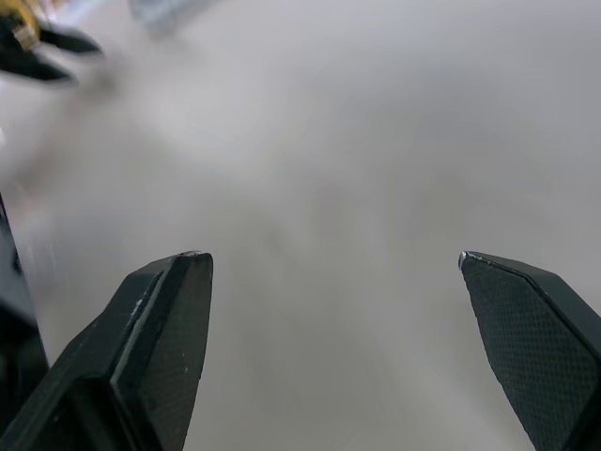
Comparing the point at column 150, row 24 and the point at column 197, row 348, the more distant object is the point at column 150, row 24.
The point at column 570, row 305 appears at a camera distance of 6.5 centimetres.
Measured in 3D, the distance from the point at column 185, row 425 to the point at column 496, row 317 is 7.1 centimetres.
